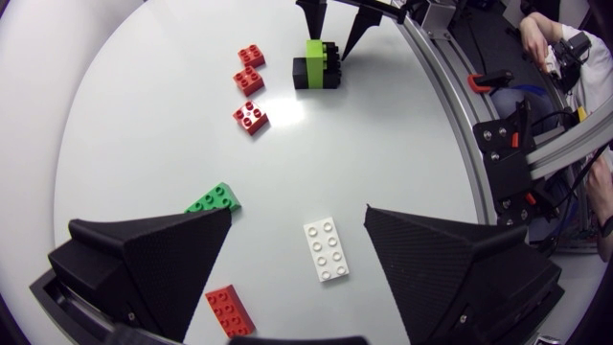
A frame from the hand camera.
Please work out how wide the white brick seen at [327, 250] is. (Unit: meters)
0.031

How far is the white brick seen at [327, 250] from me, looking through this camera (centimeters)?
20.2

